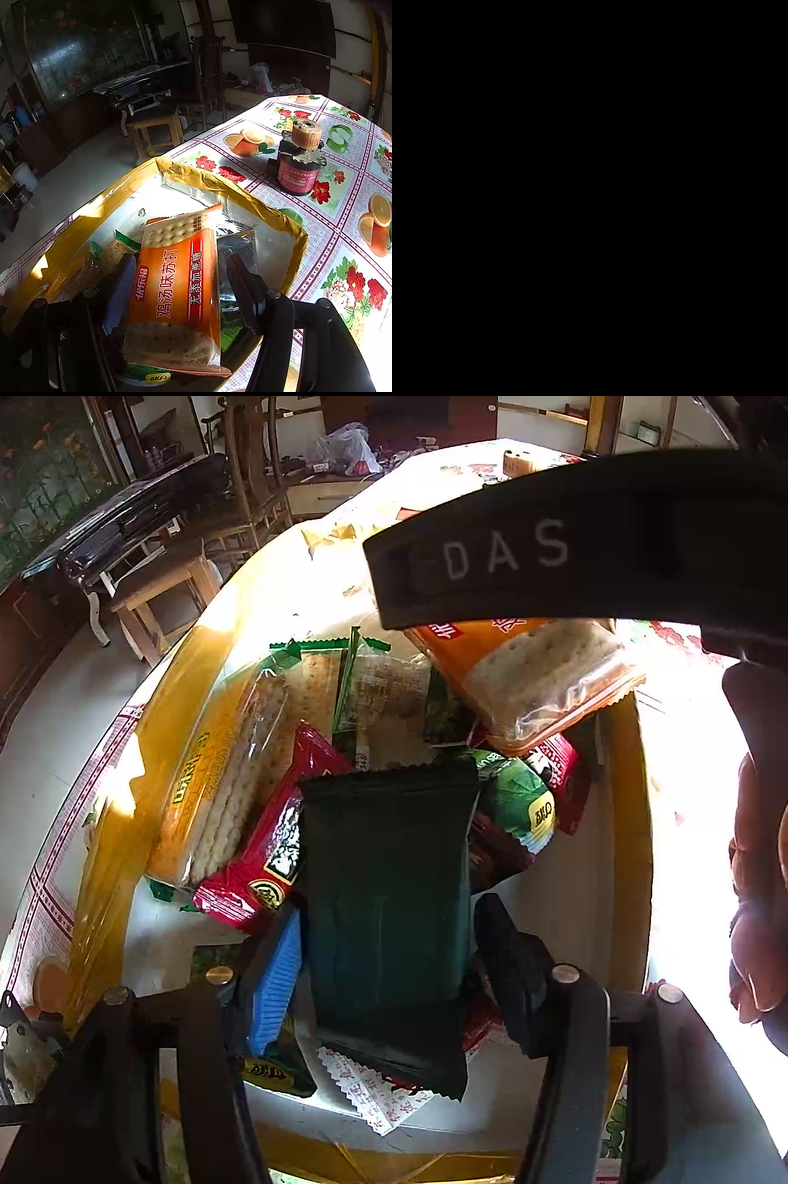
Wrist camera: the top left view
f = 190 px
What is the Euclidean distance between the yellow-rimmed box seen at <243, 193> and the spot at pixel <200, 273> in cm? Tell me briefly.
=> Close to 9.7 cm.
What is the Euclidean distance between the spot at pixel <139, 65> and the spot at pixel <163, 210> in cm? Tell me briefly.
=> Close to 324.2 cm.
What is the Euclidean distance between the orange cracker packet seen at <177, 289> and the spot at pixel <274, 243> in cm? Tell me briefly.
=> Close to 10.8 cm.
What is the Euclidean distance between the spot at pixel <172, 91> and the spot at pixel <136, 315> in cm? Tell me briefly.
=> Close to 192.8 cm.
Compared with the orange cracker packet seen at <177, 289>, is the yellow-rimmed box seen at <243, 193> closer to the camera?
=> No.
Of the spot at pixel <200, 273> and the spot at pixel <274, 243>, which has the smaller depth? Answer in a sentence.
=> That would be the spot at pixel <200, 273>.
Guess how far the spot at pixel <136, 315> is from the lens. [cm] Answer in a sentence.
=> Its depth is about 9.2 cm.
